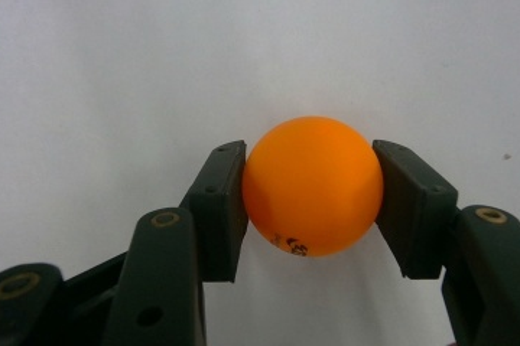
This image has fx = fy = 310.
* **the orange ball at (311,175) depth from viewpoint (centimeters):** 8
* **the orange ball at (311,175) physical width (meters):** 0.04
